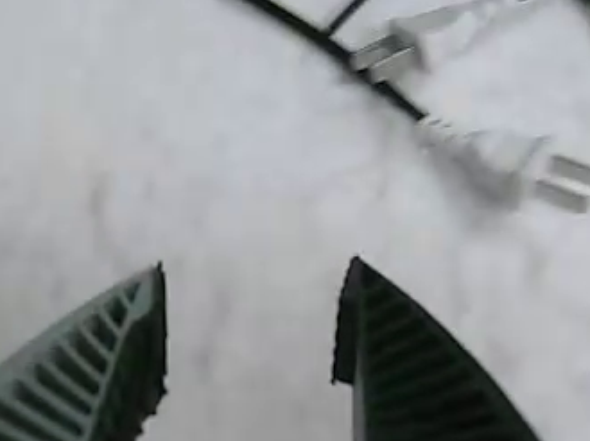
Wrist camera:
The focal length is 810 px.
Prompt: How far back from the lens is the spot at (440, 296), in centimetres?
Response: 21.2

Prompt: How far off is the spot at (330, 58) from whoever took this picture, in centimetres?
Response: 23.4

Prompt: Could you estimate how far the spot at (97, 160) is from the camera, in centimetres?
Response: 22.3

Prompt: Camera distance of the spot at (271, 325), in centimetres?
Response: 20.9

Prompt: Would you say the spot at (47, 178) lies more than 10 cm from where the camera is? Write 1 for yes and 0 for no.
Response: 1

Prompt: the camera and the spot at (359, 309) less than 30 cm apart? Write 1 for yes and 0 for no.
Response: 1

